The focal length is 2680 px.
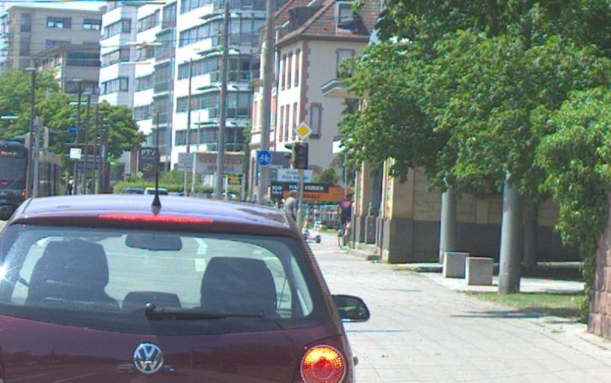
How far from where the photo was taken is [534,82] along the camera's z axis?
44.7m

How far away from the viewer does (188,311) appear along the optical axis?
9.90m

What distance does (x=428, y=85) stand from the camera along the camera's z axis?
5620cm

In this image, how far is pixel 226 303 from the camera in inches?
392

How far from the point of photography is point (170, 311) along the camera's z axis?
9.90 meters

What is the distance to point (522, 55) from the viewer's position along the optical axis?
43.6 metres

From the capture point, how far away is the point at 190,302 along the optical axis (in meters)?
9.84

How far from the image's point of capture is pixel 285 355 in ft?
31.4
